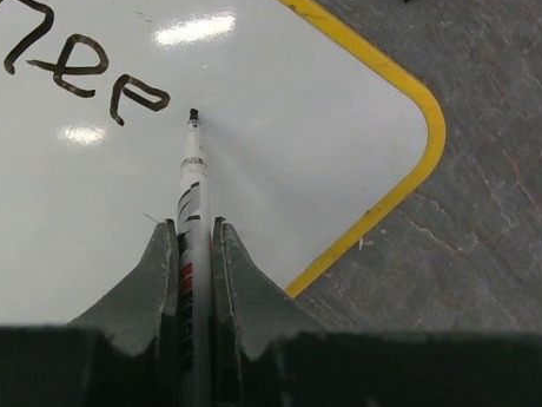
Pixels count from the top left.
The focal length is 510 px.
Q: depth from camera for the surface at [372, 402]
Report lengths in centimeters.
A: 3.3
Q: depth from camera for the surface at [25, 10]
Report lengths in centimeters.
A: 16.6
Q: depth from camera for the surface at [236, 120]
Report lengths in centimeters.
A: 18.8
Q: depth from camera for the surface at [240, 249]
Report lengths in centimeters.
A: 11.6
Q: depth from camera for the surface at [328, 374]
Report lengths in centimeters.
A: 3.4
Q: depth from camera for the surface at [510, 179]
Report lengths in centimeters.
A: 44.1
